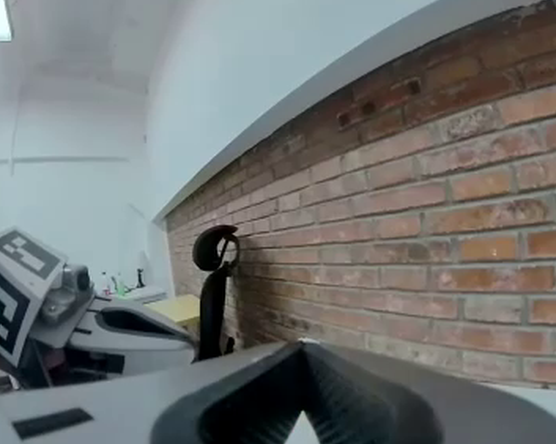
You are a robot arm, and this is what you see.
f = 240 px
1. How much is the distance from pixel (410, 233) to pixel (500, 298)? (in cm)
21 cm
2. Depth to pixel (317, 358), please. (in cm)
9 cm
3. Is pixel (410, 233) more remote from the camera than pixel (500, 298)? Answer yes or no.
Yes
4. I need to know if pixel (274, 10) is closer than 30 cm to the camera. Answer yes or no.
No
